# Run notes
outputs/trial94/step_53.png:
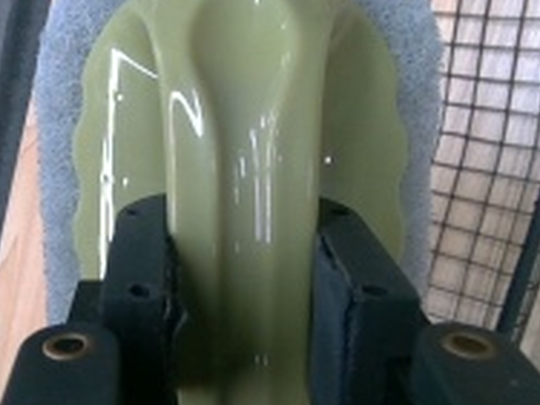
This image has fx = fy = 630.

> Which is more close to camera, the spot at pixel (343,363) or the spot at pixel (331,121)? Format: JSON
{"estimate": "spot at pixel (343,363)"}
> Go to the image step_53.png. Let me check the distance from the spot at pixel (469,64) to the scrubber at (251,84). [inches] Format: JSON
{"estimate_in": 8.6}
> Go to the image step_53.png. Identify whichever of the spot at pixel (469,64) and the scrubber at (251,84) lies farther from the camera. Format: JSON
{"estimate": "spot at pixel (469,64)"}
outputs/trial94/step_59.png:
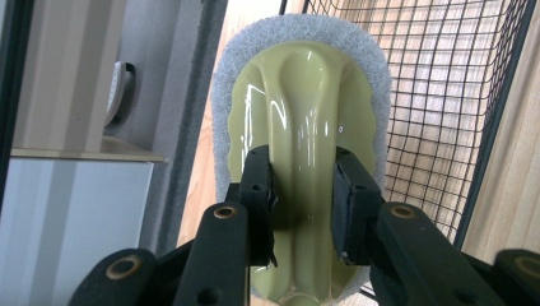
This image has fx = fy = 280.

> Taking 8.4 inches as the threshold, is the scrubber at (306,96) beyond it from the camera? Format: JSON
{"estimate": false}
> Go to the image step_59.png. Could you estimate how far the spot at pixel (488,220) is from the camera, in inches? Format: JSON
{"estimate_in": 8.5}
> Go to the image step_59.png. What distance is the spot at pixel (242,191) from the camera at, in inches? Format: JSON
{"estimate_in": 3.0}
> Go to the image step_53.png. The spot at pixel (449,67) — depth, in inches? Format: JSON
{"estimate_in": 11.4}
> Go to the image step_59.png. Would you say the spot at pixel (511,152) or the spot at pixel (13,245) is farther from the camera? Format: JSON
{"estimate": "spot at pixel (13,245)"}
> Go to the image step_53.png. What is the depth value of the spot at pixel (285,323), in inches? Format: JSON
{"estimate_in": 3.6}
